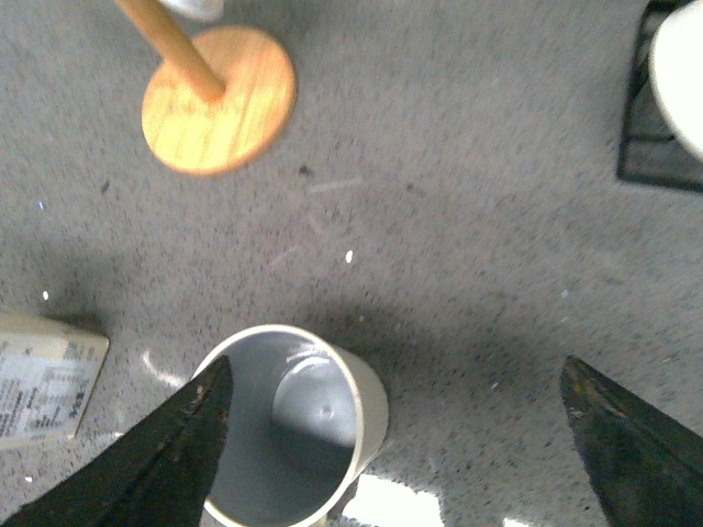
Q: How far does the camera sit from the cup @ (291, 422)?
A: Approx. 26.4 cm.
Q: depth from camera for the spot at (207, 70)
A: Approx. 31.9 cm.
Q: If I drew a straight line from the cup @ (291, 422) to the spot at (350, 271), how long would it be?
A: Approx. 10.2 cm.
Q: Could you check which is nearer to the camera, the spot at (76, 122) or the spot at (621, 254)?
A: The spot at (621, 254).
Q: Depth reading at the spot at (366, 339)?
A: Approx. 27.7 cm.
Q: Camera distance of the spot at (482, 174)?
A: Approx. 29.1 cm.
